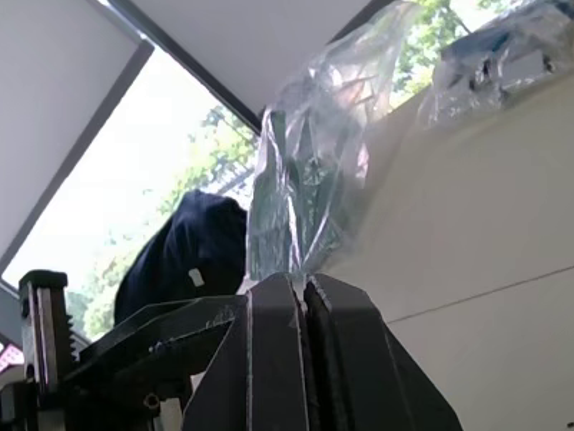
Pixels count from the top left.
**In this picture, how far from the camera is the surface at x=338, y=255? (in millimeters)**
545 millimeters

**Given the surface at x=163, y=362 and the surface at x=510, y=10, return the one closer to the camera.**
the surface at x=163, y=362

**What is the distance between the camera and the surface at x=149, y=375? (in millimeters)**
141 millimeters

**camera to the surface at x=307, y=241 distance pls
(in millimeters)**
557 millimeters

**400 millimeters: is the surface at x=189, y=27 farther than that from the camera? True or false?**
true

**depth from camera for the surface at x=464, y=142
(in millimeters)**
486 millimeters

